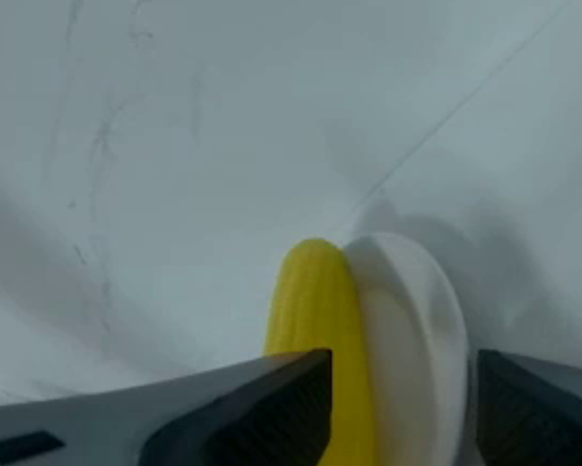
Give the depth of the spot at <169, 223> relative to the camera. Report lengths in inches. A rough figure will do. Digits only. 10
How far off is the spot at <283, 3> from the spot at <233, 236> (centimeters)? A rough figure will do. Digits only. 17
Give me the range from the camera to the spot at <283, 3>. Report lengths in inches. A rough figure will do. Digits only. 5
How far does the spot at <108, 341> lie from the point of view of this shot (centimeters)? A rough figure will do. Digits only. 47
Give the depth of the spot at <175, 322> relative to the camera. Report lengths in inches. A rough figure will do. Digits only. 16
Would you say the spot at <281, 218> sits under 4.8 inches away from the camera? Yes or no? no
